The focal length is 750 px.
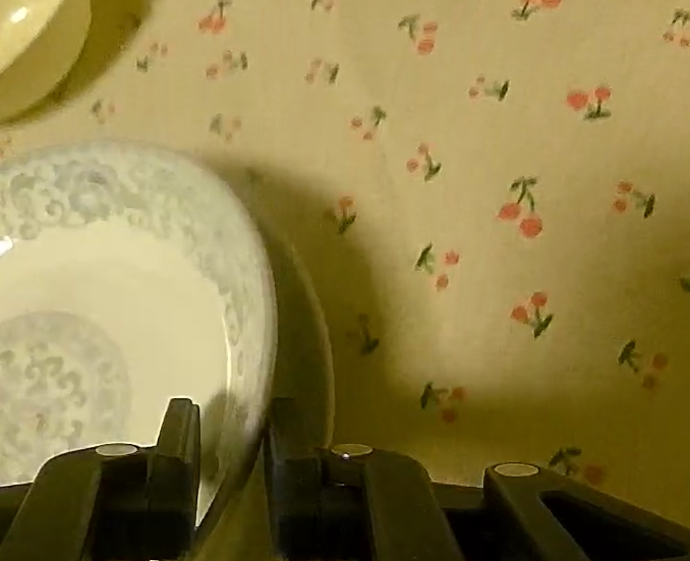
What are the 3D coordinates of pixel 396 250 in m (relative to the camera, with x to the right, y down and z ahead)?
(0.015, -0.008, 0.215)

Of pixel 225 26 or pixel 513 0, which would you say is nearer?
pixel 513 0

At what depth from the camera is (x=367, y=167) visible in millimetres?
230

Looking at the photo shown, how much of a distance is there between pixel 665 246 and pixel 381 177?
8.6 cm

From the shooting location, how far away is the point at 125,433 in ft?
0.556

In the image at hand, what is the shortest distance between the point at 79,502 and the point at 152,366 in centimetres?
9.5

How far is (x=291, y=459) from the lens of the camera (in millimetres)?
103

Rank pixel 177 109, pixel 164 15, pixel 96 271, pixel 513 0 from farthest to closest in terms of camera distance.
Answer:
pixel 164 15 > pixel 177 109 > pixel 513 0 > pixel 96 271

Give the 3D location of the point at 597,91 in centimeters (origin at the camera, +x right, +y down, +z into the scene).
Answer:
(7.7, -5.5, 21.5)

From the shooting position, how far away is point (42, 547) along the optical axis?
0.070 meters

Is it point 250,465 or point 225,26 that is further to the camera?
point 225,26

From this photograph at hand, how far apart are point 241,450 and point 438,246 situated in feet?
0.335

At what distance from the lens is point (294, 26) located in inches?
10.46

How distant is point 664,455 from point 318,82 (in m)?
0.161

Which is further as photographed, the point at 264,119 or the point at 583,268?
the point at 264,119

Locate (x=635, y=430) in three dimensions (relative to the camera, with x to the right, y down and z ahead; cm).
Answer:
(7.1, 3.6, 17.4)

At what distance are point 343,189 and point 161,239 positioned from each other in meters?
0.067

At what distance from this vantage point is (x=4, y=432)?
18.3cm

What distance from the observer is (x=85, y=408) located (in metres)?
0.177

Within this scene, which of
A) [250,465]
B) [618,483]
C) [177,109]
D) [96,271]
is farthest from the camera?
[177,109]

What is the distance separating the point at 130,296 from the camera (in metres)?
0.185

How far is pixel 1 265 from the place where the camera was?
204mm

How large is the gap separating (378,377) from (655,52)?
0.422 feet
